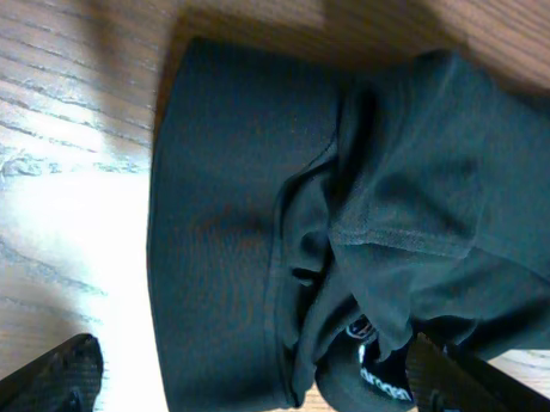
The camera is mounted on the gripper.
Making a two-panel strip of the folded hem at pixel <218, 239> and the small white logo at pixel <379, 382> arranged as they are in the photo, which panel goes on the right, the small white logo at pixel <379, 382> or the folded hem at pixel <218, 239>?
The small white logo.
If I want a cropped picture showing the small white logo at pixel <379, 382> without the folded hem at pixel <218, 239>, should I cut from the right or left side?
Left.
